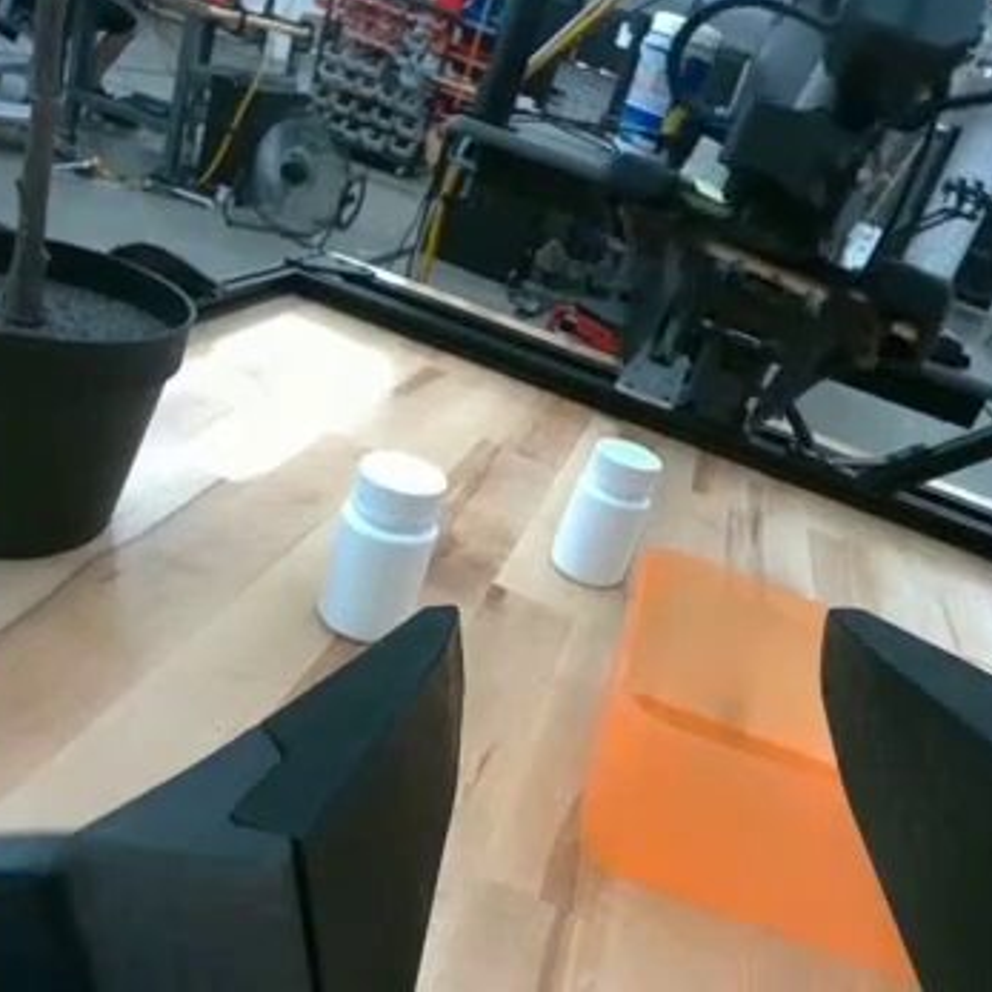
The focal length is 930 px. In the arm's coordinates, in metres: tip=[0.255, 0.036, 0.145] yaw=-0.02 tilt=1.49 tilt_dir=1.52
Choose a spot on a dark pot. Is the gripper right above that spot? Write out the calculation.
Dark pot: at (15, 378)
Spot straight below the gripper: below the image
Error right in the image ≈ -0.178 m
Error up in the image ≈ 0.211 m
Image right, in the arm's axes = (cos(yaw), sin(yaw)) = (cos(-0.02), sin(-0.02)) = (1.000, -0.020)
Image up, in the arm's axes = (-sin(yaw), cos(yaw)) = (0.020, 1.000)
Move = error right × image right + error up × image up = -0.178 × (1.000, -0.020) + 0.211 × (0.020, 1.000) = (-0.174, 0.215) m
Goal = tip + move = (0.255, 0.036) + (-0.174, 0.215) = (0.081, 0.251) m
Distance to move = √((-0.174)² + 0.215²) = 0.277 m
Lined up (within 0.02 m)? 0.277 ≥ 0.02, so no
